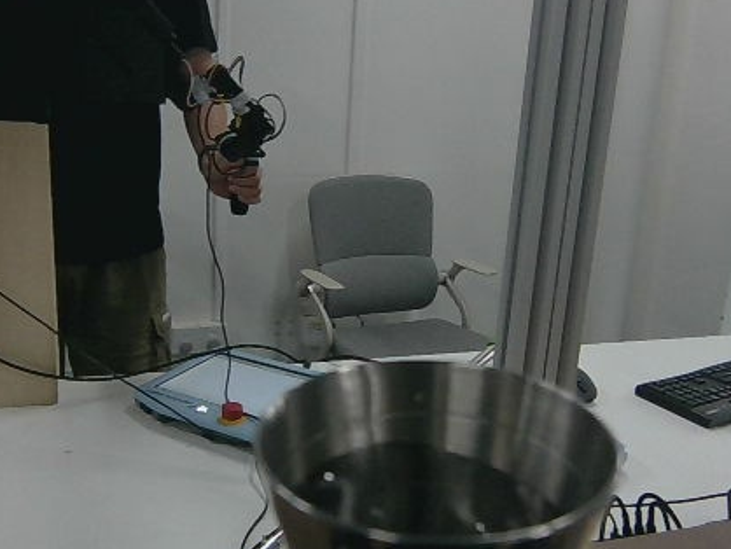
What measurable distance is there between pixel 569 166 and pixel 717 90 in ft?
6.947

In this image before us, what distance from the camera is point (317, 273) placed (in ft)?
7.577

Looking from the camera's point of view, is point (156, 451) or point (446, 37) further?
point (446, 37)

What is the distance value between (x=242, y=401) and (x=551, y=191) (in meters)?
0.661

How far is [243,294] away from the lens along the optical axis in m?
2.600

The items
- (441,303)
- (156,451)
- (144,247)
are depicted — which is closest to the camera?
(156,451)

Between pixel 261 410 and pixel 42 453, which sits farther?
pixel 261 410

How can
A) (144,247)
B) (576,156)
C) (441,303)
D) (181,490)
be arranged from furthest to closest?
(441,303) > (144,247) > (181,490) > (576,156)

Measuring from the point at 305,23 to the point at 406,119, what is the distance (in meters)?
0.455

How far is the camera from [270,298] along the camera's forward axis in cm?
264.0

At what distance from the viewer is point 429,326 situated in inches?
101.45

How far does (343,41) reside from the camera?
2493mm

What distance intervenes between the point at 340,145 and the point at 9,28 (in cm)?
163.5

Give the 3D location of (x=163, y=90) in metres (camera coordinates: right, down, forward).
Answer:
(-0.272, -0.248, 1.087)

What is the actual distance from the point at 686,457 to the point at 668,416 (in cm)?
13.3

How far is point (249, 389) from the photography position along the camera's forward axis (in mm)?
1168

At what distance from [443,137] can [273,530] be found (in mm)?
1998

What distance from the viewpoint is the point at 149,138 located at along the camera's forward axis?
146.0cm

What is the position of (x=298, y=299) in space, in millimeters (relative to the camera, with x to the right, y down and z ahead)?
(-220, 83, 2650)

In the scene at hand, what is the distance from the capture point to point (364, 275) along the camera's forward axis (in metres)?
2.459

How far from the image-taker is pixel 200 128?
1272mm

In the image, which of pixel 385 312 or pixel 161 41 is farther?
pixel 385 312

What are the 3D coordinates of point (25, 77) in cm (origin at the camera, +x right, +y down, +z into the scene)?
(-42.9, -24.8, 101.6)
